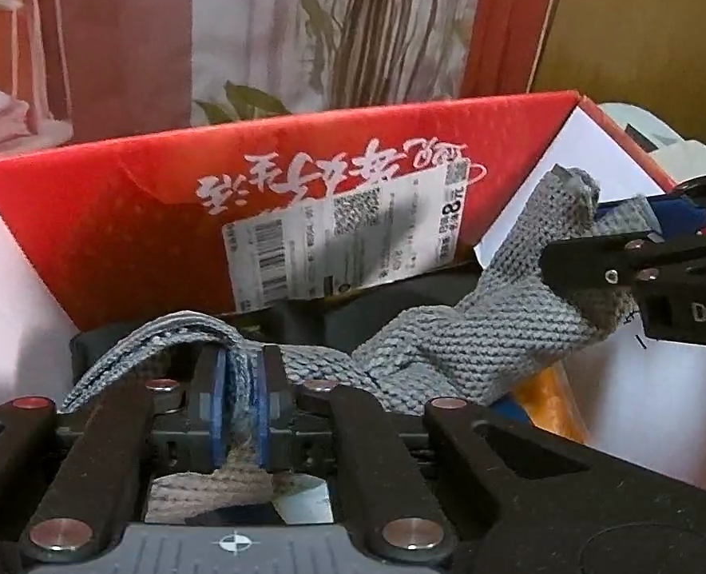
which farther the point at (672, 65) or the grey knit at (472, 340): point at (672, 65)
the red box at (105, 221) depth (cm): 23
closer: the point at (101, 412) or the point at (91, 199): point at (101, 412)
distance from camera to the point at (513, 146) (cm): 31
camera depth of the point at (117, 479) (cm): 7
